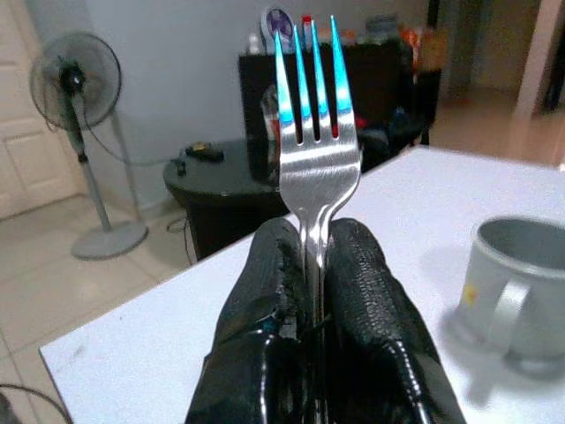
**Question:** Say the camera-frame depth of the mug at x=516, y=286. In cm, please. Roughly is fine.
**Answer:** Around 25 centimeters.

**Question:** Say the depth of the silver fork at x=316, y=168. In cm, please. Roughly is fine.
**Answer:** Around 11 centimeters.

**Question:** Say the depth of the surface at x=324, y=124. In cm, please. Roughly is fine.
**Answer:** Around 12 centimeters.

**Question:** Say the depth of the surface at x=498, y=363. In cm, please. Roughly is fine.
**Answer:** Around 27 centimeters.

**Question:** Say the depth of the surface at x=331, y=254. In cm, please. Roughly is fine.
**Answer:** Around 8 centimeters.

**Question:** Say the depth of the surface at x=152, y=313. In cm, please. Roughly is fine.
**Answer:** Around 35 centimeters.

